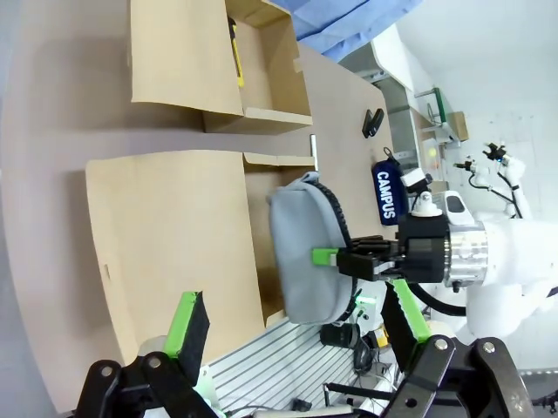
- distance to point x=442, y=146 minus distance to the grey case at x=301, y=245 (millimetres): 1953
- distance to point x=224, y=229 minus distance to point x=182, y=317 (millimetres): 265
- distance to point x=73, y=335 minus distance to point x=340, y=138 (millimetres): -533
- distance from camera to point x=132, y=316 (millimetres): 283
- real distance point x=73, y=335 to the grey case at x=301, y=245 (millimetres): 320
